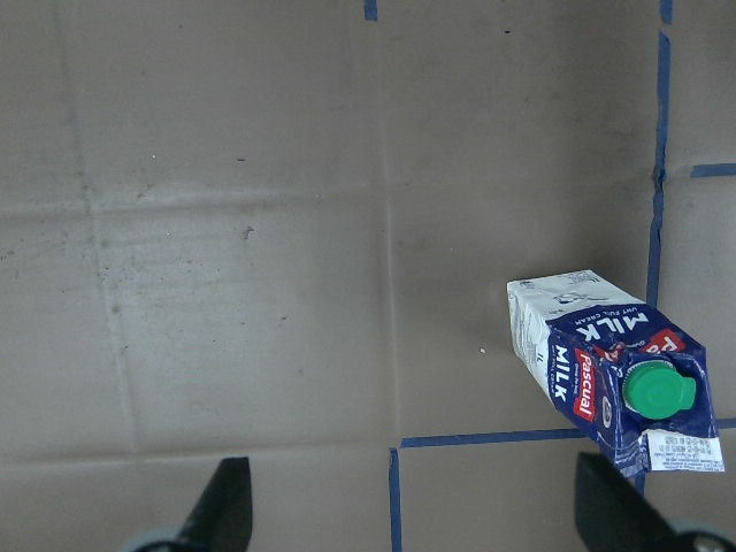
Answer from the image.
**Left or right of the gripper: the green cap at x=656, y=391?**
Right.

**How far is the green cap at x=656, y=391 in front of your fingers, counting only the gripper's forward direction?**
Approx. 13.0 cm.

